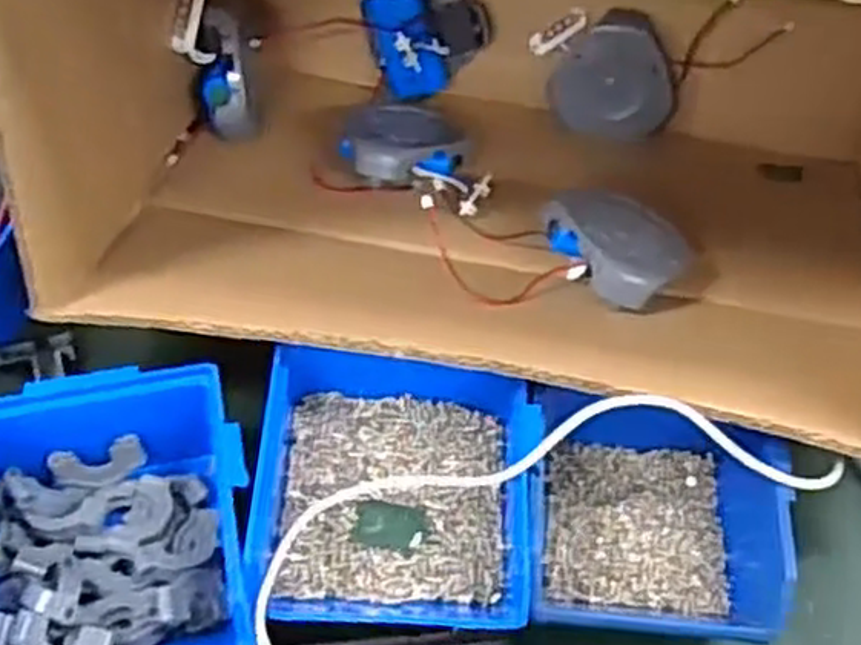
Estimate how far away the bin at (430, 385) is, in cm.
46.9
